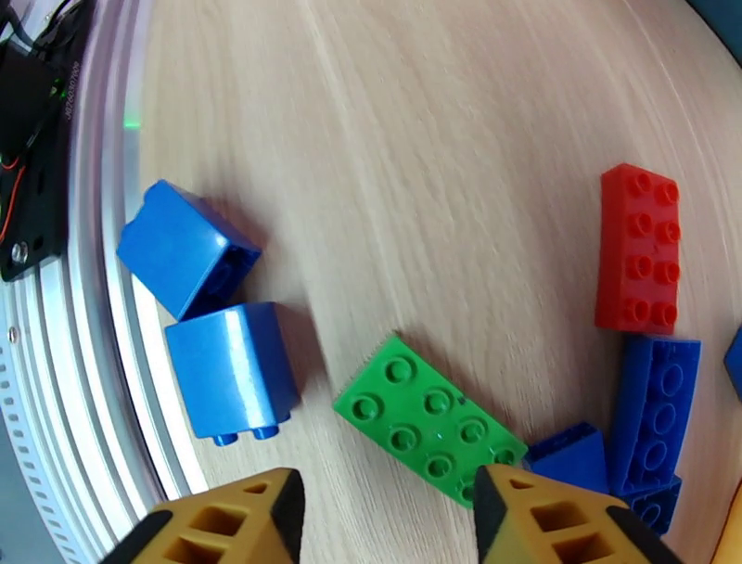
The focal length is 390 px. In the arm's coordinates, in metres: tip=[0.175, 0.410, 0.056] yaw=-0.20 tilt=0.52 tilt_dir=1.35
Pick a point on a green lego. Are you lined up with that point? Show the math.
Green lego: pixel (405, 406)
Spot straight below the gripper: (389, 447)
Error right in the picture ~ 0.005 m
Error up in the picture ~ 0.013 m
Picture right, in the arm's axes = (cos(yaw), sin(yaw)) = (cos(-0.20), sin(-0.20)) = (0.980, -0.199)
Picture up, in the arm's axes = (-sin(yaw), cos(yaw)) = (0.199, 0.980)
Move = error right * picture right + error up * picture up = 0.005 * (0.980, -0.199) + 0.013 * (0.199, 0.980) = (0.007, 0.012) m
Target = tip + move = (0.175, 0.410) + (0.007, 0.012) = (0.182, 0.422) m
Length of the move = sqrt(0.007**2 + 0.012**2) = 0.014 m
Lined up (within 0.02 m)? 0.014 < 0.02, so yes
